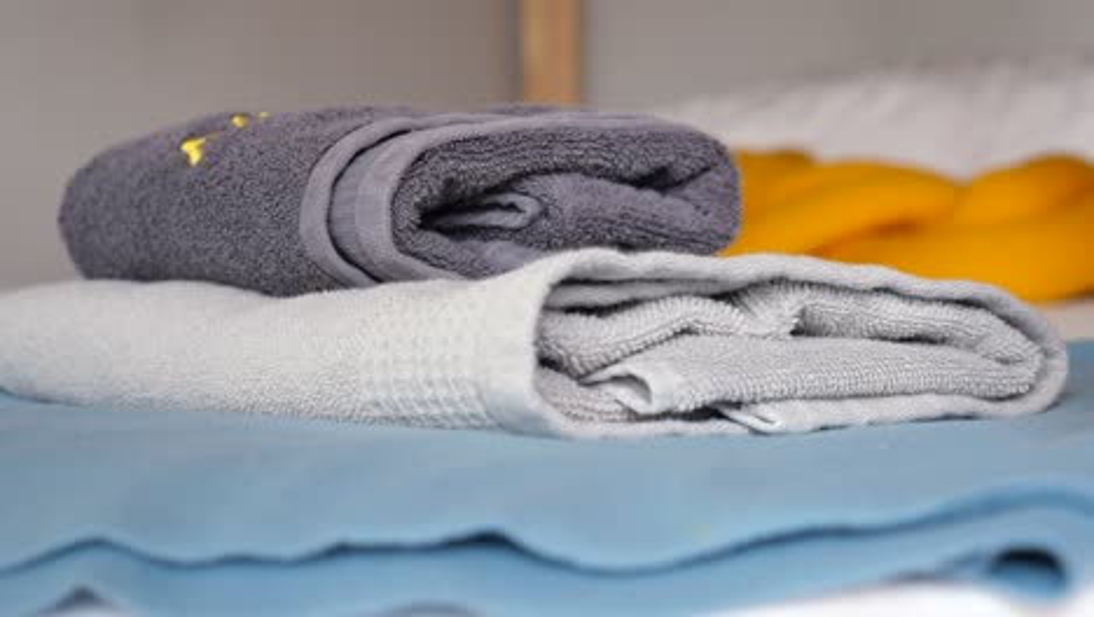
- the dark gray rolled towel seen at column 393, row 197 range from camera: 816 millimeters
